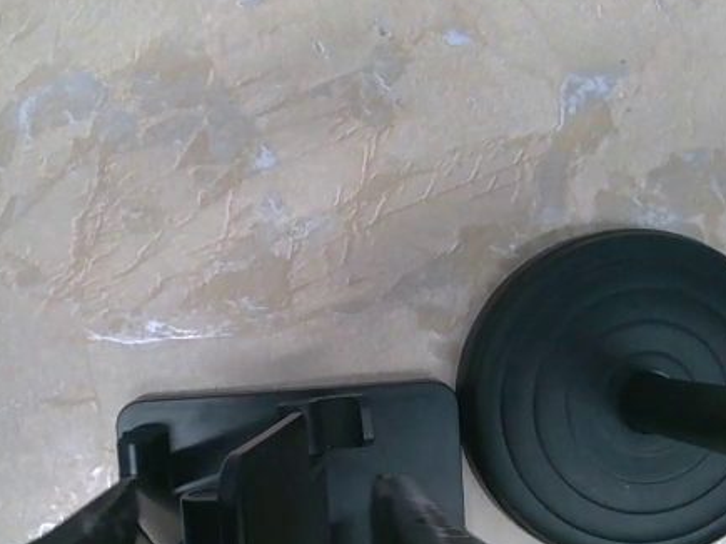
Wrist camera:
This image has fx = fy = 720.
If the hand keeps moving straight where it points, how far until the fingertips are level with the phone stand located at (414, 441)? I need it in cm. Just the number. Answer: 6.3
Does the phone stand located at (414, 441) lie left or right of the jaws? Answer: right
